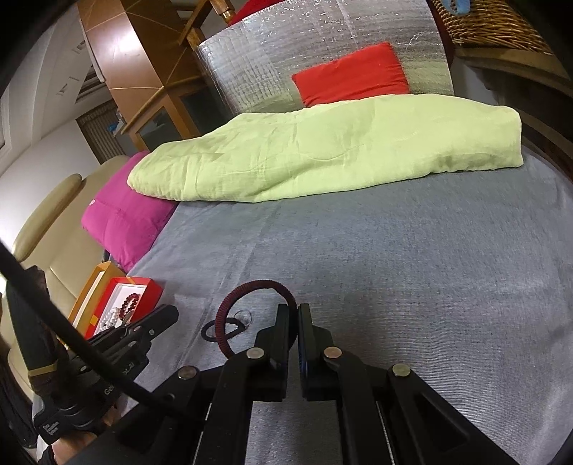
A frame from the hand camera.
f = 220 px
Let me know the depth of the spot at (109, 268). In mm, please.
432mm
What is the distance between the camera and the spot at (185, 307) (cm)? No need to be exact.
28cm
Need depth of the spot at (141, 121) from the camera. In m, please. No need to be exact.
0.75m
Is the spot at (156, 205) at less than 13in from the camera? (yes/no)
no
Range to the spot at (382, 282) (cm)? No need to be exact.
20cm
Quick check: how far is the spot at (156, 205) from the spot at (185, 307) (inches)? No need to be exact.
15in
